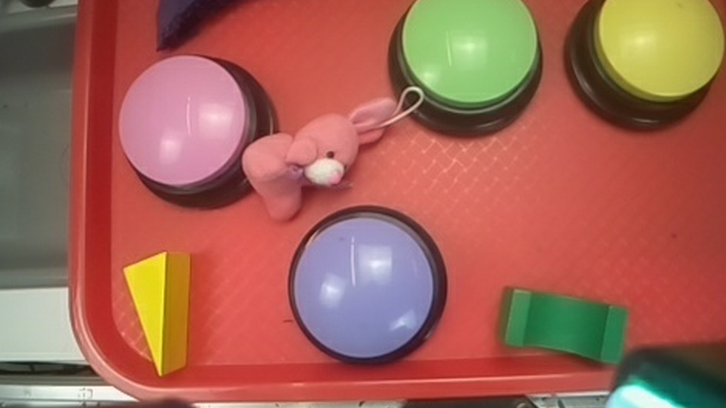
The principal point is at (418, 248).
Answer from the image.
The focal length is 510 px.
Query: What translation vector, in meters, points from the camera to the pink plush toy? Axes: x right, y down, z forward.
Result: -0.059, -0.046, 0.258
